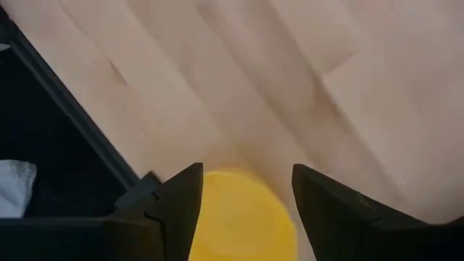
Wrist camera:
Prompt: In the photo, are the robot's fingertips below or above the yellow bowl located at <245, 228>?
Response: above

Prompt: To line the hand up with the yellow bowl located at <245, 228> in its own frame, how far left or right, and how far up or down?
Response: right 1 cm and down 12 cm

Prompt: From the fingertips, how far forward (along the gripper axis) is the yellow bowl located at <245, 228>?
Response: 9 cm

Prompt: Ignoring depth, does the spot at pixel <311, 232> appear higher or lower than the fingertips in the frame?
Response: lower

